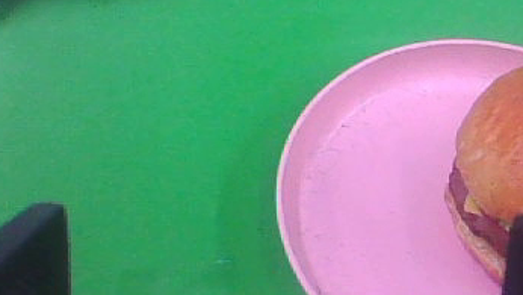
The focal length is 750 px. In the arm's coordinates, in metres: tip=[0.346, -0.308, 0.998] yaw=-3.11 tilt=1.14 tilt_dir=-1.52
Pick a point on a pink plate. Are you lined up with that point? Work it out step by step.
Pink plate: pixel (369, 230)
Going straight down, the gripper lands: below the image
Offset right in the image ≈ 0.035 m
Offset up in the image ≈ 0.148 m
Image right, in the arm's axes = (cos(yaw), sin(yaw)) = (cos(-3.11), sin(-3.11)) = (-1.000, -0.032)
Image up, in the arm's axes = (-sin(yaw), cos(yaw)) = (0.032, -1.000)
Move = offset right * image right + offset up * image up = 0.035 * (-1.000, -0.032) + 0.148 * (0.032, -1.000) = (-0.030, -0.149) m
New position = tip + move = (0.346, -0.308) + (-0.030, -0.149) = (0.316, -0.457) m
Length of the move = sqrt((-0.030)^2 + (-0.149)^2) = 0.152 m
Lined up (within 0.02 m)? 0.152 >= 0.02, so no
